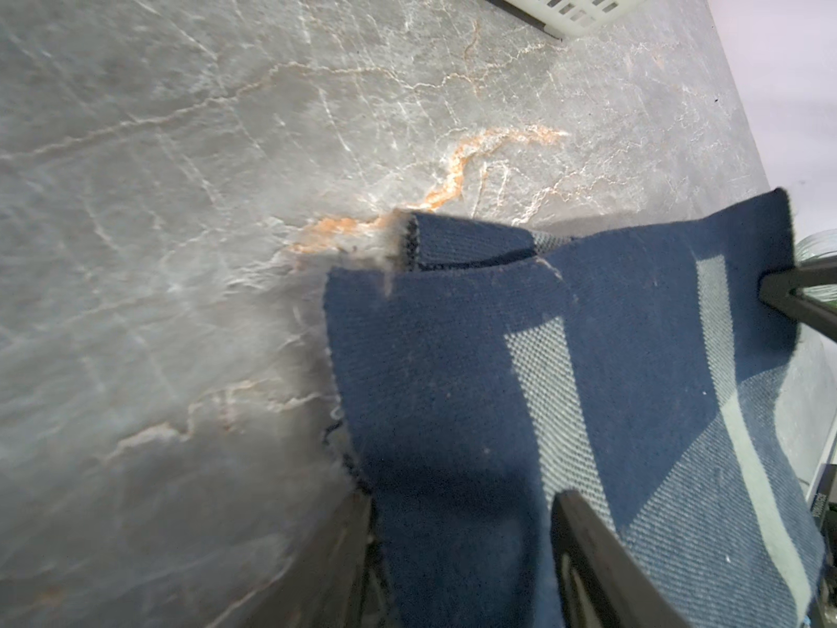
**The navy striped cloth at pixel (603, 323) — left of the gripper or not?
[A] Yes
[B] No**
[B]

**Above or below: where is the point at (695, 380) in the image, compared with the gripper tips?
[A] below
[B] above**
[B]

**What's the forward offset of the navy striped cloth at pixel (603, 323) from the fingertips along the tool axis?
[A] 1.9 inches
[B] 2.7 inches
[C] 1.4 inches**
[B]

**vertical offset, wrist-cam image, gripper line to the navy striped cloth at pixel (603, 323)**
up: 0.6 inches

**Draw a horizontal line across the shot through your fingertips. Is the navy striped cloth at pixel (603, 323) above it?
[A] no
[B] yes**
[B]

